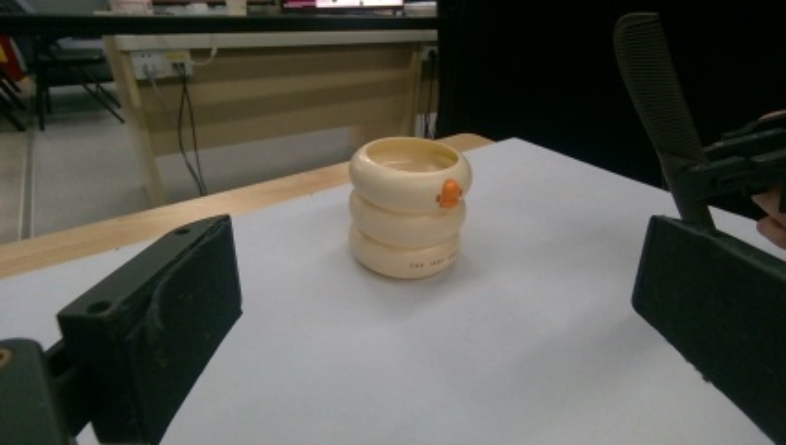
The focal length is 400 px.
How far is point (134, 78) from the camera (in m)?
1.290
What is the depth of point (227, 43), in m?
1.383
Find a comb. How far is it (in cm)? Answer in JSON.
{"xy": [660, 102], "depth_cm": 27.0}
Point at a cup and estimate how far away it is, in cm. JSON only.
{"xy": [410, 219], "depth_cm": 31.6}
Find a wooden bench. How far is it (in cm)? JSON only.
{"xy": [267, 84], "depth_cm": 154.4}
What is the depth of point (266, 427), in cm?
23.0
